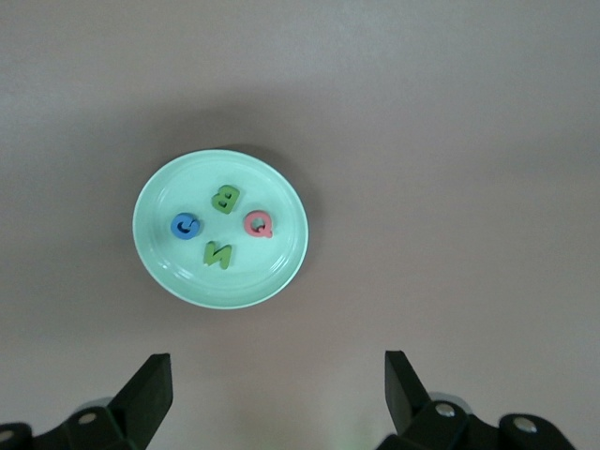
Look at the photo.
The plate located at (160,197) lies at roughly 41 cm from the camera.
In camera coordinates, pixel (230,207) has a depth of 42 cm.
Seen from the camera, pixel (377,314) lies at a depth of 50 cm.
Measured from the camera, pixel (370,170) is 42 cm away.
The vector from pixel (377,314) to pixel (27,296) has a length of 46 cm.
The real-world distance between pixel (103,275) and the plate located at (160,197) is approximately 14 cm.
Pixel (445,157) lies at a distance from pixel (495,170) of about 6 cm.
